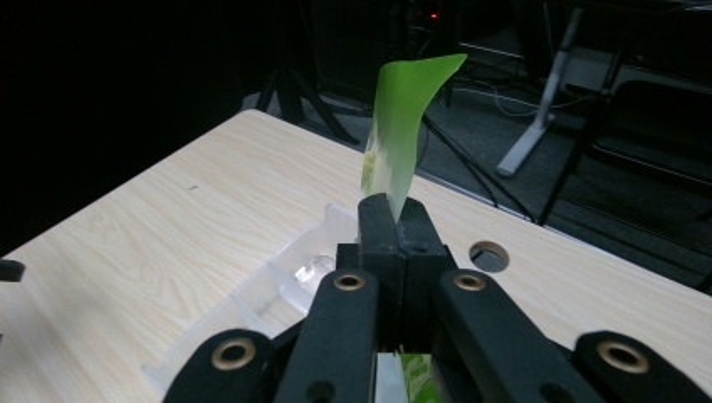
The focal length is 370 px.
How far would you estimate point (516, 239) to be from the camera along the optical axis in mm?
478

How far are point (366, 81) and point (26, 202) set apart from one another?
132.7 cm

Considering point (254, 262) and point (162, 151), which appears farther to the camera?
point (162, 151)

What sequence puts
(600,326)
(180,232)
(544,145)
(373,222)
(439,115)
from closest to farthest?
(373,222) → (600,326) → (180,232) → (544,145) → (439,115)

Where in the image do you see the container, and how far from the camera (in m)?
(277, 284), 0.428 m

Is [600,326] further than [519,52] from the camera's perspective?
No

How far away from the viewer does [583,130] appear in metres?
1.009

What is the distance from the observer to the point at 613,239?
4.100 ft

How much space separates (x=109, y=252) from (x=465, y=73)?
202.8cm

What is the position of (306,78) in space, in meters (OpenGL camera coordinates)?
(-0.226, 0.569, -1.686)

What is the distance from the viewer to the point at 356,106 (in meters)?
1.875

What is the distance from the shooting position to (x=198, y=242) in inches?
19.86

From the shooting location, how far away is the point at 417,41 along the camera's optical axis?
195.2 centimetres

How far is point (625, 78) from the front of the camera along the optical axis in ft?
3.749

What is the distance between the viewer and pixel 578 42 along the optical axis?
1.354 m

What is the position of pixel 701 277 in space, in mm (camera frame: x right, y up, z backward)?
(1078, -240, -1132)

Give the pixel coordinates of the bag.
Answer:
[403, 126]

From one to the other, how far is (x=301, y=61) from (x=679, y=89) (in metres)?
1.363

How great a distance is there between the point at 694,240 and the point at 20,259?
1.758m
